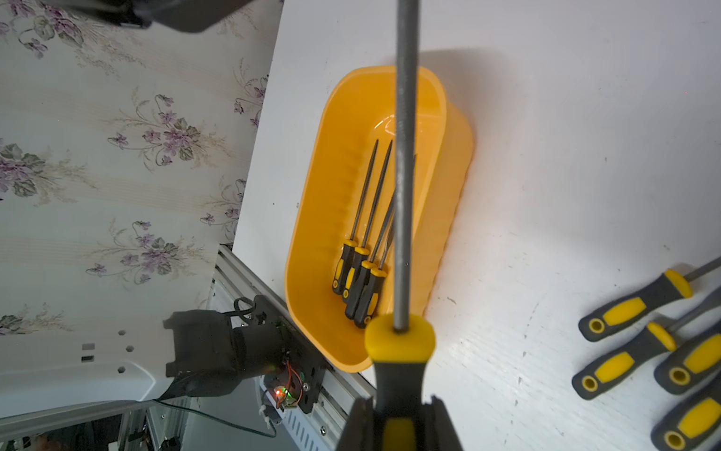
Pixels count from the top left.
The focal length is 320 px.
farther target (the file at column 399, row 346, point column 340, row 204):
point column 340, row 204
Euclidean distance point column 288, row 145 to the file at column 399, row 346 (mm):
483
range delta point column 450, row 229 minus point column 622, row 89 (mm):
84
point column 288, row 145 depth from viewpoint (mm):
520
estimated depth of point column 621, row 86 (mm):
199
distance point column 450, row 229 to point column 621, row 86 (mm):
154
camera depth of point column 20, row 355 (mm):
282
